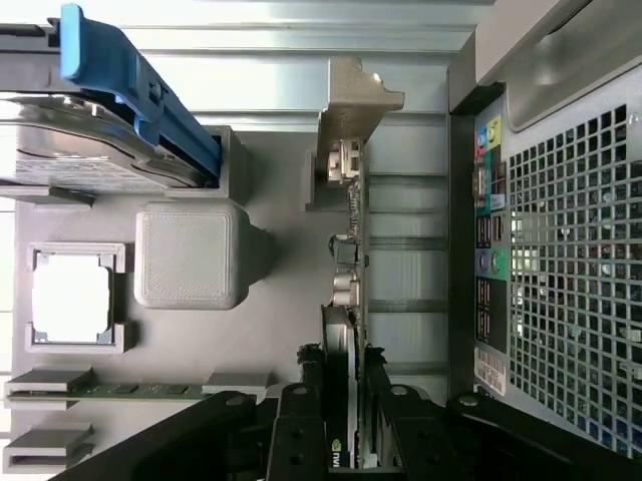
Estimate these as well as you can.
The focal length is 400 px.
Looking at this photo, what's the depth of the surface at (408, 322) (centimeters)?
Approximately 25.1 cm.

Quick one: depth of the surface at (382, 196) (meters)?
Approximately 0.252 m.

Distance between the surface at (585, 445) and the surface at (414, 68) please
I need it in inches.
Approximately 9.0 in.

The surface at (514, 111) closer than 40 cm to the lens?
Yes.

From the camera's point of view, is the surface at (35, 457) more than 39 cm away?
No.

